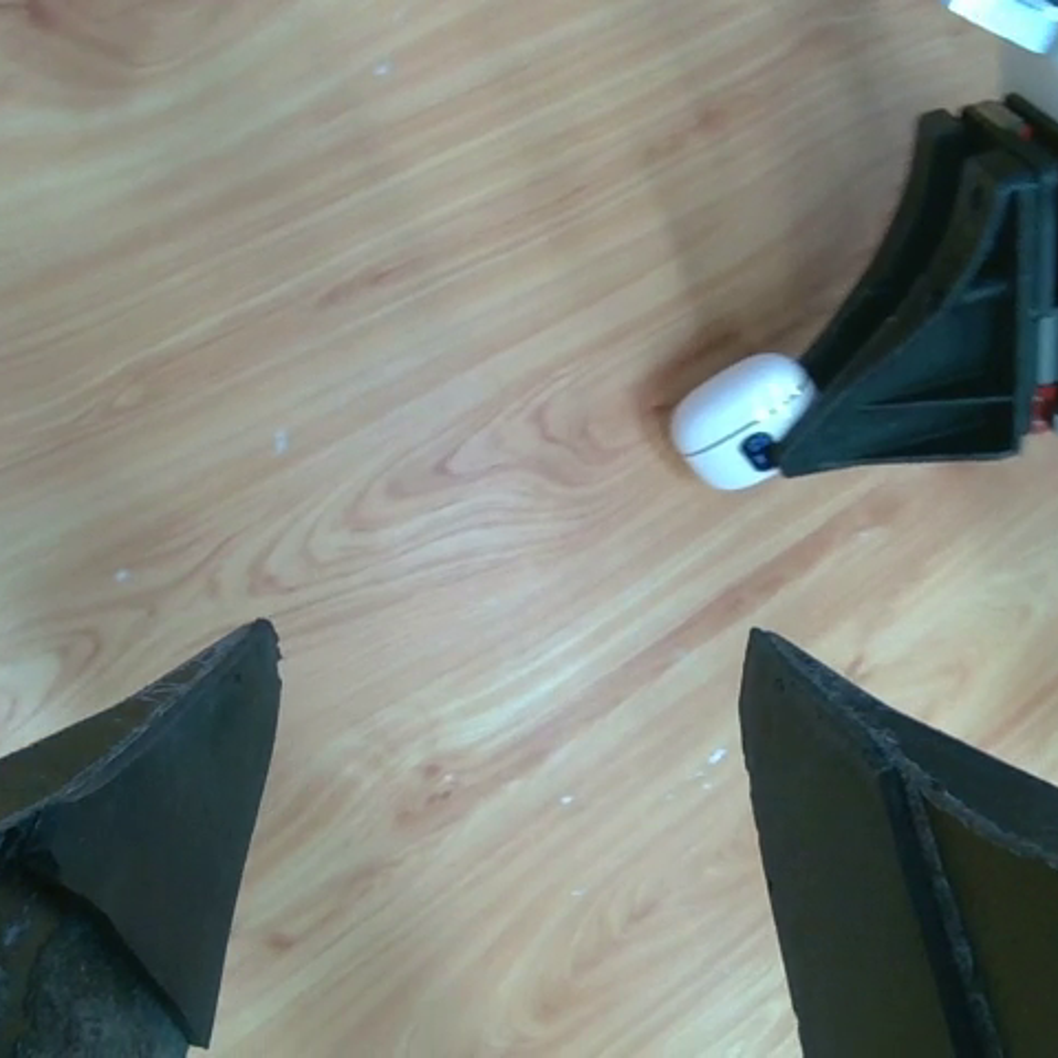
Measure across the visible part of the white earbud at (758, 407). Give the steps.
True size ≈ 5.2 cm
Opposite edges: (695, 471), (800, 366)
Size in the image = √((800 - 695)² + (471 - 366)²) = 148 px
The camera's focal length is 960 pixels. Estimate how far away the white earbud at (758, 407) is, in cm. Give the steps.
Depth = focal length × true size / size in the image = 960 × 5.2 / 148 = 33.7 cm
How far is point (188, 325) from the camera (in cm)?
29.6
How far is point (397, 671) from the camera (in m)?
0.337
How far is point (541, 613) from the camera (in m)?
0.357
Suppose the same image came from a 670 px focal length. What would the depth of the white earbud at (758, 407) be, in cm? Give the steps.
Depth = focal length × true size / size in the image = 670 × 5.2 / 148 = 23.5 cm
